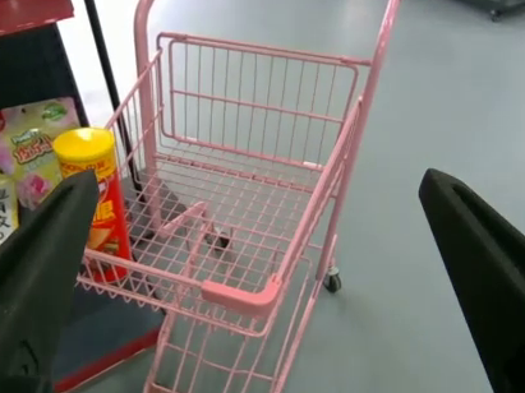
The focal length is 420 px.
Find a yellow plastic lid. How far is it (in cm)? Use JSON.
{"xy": [82, 144], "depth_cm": 46.2}
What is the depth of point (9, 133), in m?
0.727
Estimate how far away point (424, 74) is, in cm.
211.2
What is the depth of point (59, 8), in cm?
52.6
